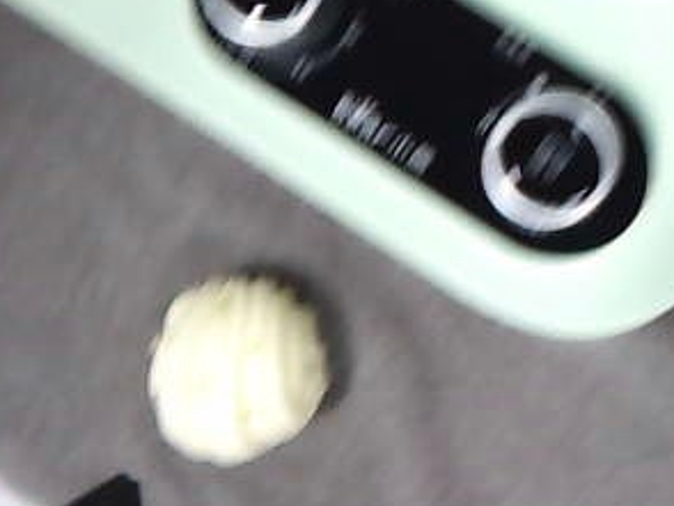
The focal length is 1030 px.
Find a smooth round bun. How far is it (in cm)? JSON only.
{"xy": [237, 367], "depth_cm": 30.5}
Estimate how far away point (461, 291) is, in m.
0.273
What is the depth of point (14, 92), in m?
0.340
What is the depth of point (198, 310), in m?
0.313
